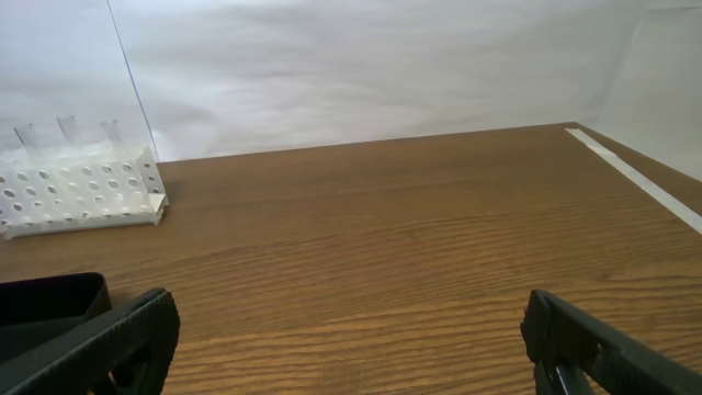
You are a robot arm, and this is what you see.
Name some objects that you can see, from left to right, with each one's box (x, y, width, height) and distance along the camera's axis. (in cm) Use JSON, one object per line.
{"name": "white perforated rack", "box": [0, 136, 168, 103], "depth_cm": 41.1}
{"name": "black plastic bin", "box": [0, 273, 111, 91], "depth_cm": 31.1}

